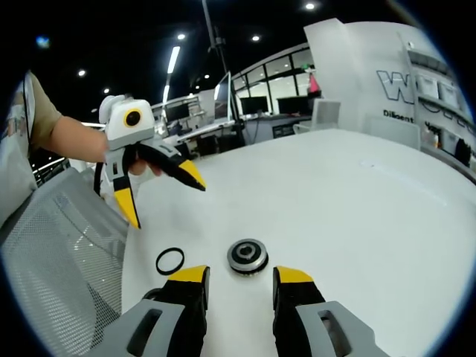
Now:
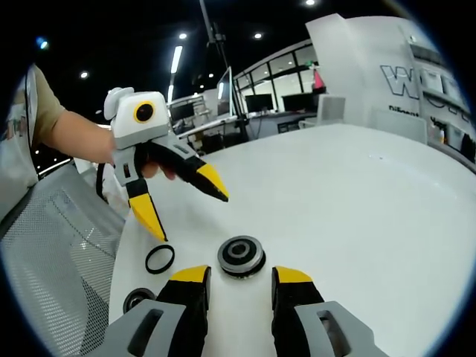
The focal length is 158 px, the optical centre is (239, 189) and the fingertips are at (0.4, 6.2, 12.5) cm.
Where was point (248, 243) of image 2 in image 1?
[254, 245]
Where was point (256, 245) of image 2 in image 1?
[260, 247]
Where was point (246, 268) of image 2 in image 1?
[252, 267]
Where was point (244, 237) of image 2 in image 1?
[250, 240]
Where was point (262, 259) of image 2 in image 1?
[265, 260]
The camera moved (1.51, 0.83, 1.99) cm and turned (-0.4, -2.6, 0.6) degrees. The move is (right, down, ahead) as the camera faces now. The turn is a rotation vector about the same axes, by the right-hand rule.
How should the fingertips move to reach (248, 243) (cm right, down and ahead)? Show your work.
Same point in image 1: (254, 245)
Lens distortion: small
Corrected for the turn = (254, 245) rotated by (0.4, 2.6, -0.6) degrees = (262, 244)
Shift in x = 262 - 248 = 14 px
Pixels from centre = 262 - 239 = 23 px
Depth = (focal length * move right - pixels from centre * move ahead) / shift = (158 * 1.51 - 23 * 1.99) / 14 = (238.58 - 45.77) / 14 = 192.81 / 14 = 13.8 cm
Right of the camera ~ 0.8 cm
Down from the camera ~ 4.9 cm
From the fingertips = (right, down, depth) - fingertips = (0.8, 4.9, 13.8) - (0.4, 6.2, 12.5) = (0.4, -1.3, 1.3) cm
Between the fingers? maybe
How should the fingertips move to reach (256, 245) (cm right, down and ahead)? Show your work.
Same point in image 1: (260, 247)
Lens distortion: too large to triangulate
Depth ~ 13.7 cm
Right of the camera ~ 1.5 cm
Down from the camera ~ 5.1 cm
From the fingertips = (right, down, depth) - fingertips = (1.5, 5.1, 13.7) - (0.4, 6.2, 12.5) = (1.1, -1.1, 1.2) cm
Between the fingers? maybe
